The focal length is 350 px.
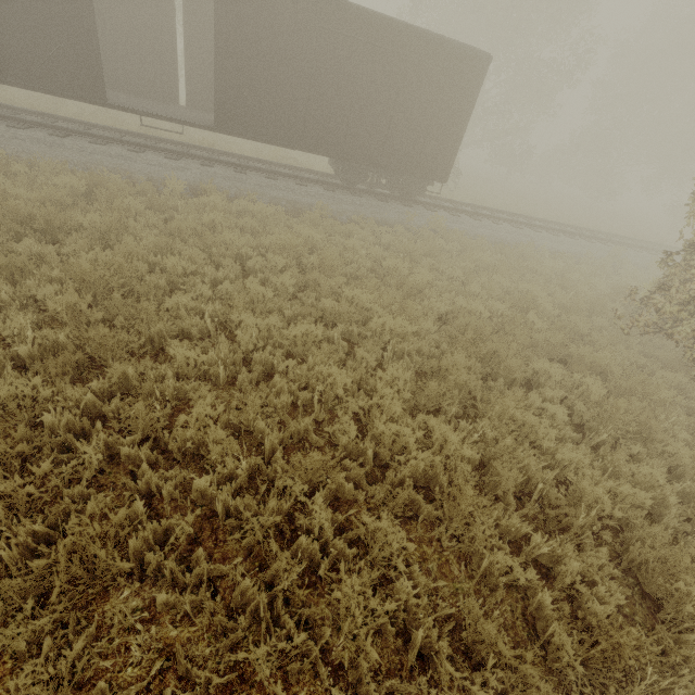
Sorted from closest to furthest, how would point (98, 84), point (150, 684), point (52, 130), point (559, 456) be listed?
point (150, 684) → point (559, 456) → point (98, 84) → point (52, 130)

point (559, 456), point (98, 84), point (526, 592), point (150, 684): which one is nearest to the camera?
point (150, 684)

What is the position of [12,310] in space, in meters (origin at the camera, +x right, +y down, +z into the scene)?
(-4.55, -0.51, 4.72)

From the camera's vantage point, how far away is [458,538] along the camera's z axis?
3.82m

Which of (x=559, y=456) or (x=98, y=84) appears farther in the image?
(x=98, y=84)

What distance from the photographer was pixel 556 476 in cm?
485

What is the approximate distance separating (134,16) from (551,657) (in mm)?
17590

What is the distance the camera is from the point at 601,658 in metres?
2.87

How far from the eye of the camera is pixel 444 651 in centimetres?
277

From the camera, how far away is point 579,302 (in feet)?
30.3

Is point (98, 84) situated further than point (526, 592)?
Yes

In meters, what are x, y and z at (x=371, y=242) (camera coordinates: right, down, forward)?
(0.73, -3.12, 10.34)

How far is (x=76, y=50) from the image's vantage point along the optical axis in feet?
29.0

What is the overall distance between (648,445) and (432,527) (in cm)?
411

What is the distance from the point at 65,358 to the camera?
12.8ft

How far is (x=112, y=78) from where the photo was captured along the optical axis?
462 inches

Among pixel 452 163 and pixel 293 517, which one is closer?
pixel 293 517

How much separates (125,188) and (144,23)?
6966 millimetres

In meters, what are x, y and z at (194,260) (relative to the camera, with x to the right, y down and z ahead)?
(-2.97, -1.70, 6.76)

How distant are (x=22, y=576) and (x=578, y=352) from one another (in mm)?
8604

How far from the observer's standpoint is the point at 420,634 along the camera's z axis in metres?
2.69

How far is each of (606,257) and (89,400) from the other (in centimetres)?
1773
